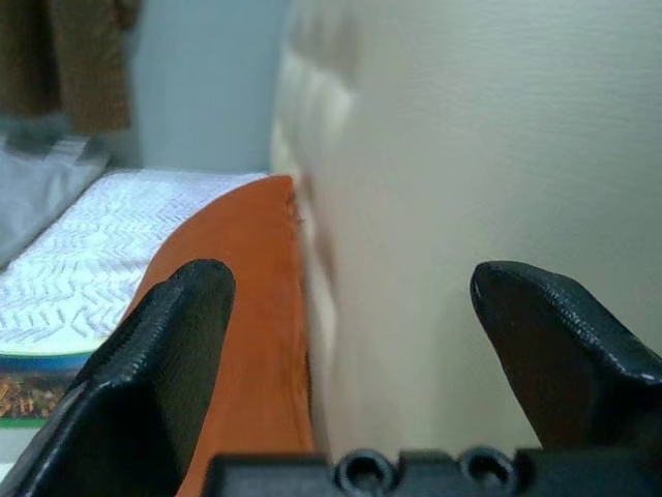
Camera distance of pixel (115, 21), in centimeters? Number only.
85.4
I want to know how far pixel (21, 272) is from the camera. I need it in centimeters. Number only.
58.2
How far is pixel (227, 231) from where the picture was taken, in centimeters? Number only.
39.2
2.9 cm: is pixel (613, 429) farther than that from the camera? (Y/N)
Y.
